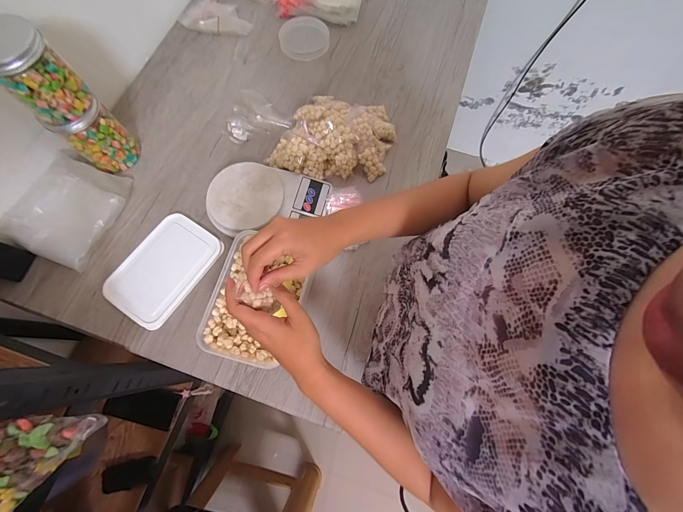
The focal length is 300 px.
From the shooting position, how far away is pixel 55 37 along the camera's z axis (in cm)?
54.6

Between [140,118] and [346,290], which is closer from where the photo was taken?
[346,290]

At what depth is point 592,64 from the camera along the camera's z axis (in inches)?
35.45

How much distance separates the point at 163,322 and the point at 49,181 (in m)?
0.320

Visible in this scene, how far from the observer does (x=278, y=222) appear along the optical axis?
0.303 metres

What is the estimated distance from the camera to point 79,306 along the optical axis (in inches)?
20.52

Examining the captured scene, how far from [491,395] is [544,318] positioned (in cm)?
6.7

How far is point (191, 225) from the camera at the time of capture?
55.5cm

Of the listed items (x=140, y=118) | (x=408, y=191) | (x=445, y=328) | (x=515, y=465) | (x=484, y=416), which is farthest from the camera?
(x=140, y=118)

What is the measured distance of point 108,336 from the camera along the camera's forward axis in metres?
0.504

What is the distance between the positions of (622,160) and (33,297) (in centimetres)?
79.6

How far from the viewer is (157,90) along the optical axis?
665 mm

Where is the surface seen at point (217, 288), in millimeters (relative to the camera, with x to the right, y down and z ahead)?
(-183, 48, 450)

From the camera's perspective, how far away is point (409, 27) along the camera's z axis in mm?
713

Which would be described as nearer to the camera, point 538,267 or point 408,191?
point 538,267

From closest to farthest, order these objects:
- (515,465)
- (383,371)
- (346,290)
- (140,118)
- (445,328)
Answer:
(515,465) → (445,328) → (383,371) → (346,290) → (140,118)

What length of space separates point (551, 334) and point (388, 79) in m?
0.656

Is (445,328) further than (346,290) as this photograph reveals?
No

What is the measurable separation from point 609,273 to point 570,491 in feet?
0.407

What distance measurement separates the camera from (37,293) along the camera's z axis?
52.9cm

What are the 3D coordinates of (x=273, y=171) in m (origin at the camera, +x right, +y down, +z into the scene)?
(-0.129, -0.159, 0.573)

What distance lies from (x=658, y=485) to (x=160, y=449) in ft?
2.796

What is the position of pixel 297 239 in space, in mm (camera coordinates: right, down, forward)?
(-44, -17, 302)
